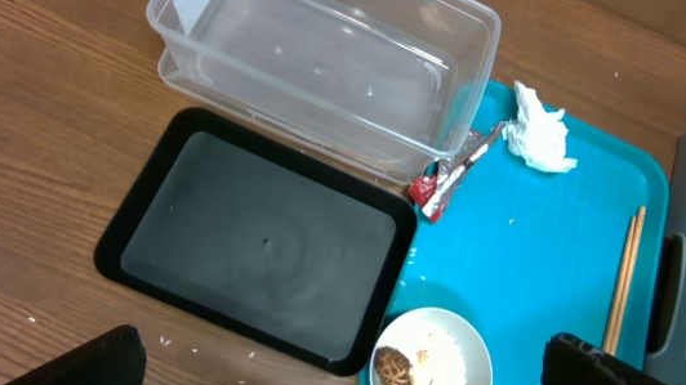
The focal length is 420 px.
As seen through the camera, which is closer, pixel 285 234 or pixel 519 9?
pixel 285 234

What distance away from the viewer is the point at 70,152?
0.421 meters

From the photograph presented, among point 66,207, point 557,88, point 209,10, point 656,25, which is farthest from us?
point 656,25

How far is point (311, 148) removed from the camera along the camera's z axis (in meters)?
0.464

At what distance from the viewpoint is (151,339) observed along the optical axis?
0.390 meters

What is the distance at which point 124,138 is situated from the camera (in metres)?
0.434

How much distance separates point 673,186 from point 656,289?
0.479 feet

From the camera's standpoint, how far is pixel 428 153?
390mm

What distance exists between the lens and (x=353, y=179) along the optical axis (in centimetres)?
46.4

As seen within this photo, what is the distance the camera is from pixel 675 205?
0.530m

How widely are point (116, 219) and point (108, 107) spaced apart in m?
0.122

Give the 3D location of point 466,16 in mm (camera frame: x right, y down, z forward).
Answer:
(131, -187, 446)

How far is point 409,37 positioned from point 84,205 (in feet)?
1.328

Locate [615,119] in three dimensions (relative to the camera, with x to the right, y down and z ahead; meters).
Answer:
(0.369, -0.099, 0.562)

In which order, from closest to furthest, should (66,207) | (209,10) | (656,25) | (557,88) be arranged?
(66,207) → (209,10) → (557,88) → (656,25)

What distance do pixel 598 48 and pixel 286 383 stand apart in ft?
1.968

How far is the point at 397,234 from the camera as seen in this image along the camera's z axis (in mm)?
459

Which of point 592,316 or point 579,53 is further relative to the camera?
point 579,53

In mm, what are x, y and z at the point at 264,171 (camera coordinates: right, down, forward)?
(-83, -22, 451)

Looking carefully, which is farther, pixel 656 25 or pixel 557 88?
pixel 656 25

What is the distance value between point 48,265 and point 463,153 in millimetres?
437

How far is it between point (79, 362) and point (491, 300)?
450mm

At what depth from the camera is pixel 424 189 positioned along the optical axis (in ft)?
1.514
